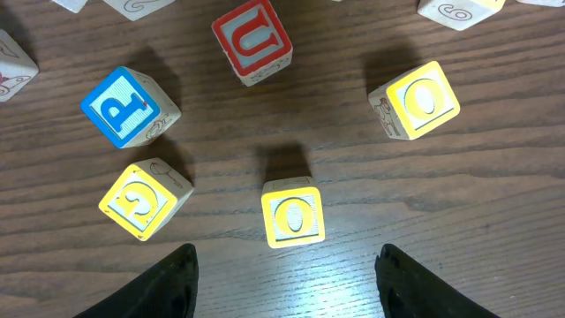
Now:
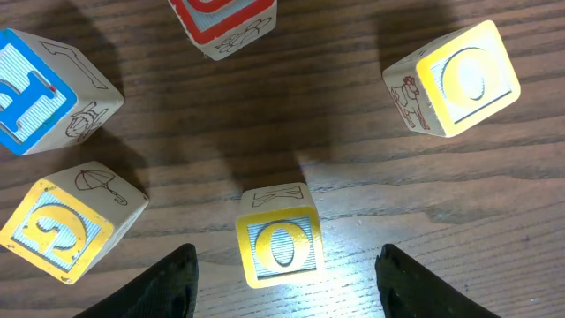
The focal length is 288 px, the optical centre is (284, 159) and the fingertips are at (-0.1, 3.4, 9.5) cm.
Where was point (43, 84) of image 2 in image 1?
[140, 101]
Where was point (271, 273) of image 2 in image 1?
[286, 237]
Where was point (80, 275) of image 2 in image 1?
[151, 234]
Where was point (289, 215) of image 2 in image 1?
[299, 194]
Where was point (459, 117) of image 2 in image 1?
[418, 125]
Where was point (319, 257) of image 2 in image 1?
[320, 226]
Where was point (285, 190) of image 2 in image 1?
[296, 180]
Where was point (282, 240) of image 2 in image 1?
[294, 212]
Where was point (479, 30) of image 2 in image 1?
[428, 67]
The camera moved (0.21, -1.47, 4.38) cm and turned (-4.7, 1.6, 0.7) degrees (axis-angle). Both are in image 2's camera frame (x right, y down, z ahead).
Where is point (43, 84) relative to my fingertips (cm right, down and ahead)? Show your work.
In image 1: (140, 101)
Lens distortion: small
Corrected for the turn = (140, 101) rotated by (4.7, -1.6, -0.7) degrees = (126, 77)
Shift in x = 126 - 43 = 83 px
Pixels from centre = 126 - 284 = -158 px
Depth = (focal length · move right - pixels from centre · move ahead) / shift = (288 · 0.21 - (-158) · 4.38) / 83 = (60.48 - (-692.04)) / 83 = 752.52 / 83 = 9.1 cm
Right of the camera = (x - centre x) · depth / focal length = (43 - 284) · 9.1 / 288 = -7.6 cm
Down from the camera = (y - centre y) · depth / focal length = (84 - 159) · 9.1 / 288 = -2.4 cm
From the fingertips = (right, down, depth) - fingertips = (-7.6, -2.4, 9.1) - (-0.1, 3.4, 9.5) = (-7.5, -5.8, -0.4) cm
Between the fingers? no
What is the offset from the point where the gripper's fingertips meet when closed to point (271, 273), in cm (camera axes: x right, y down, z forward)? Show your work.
In image 1: (286, 237)
Lens distortion: small
Corrected for the turn = (286, 237) rotated by (4.7, -1.6, -0.7) degrees = (279, 212)
Shift in y = 212 - 273 = -61 px
Pixels from centre = 212 - 159 = 53 px
Depth = (focal length · move down - pixels from centre · move ahead) / shift = (288 · (-1.47) - 53 · 4.38) / (-61) = (-423.36 - 232.14) / (-61) = -655.5 / (-61) = 10.7 cm
Right of the camera = (x - centre x) · depth / focal length = (271 - 284) · 10.7 / 288 = -0.5 cm
Down from the camera = (y - centre y) · depth / focal length = (273 - 159) · 10.7 / 288 = 4.2 cm
From the fingertips = (right, down, depth) - fingertips = (-0.5, 4.2, 10.7) - (-0.1, 3.4, 9.5) = (-0.4, 0.8, 1.2) cm
Between the fingers? maybe
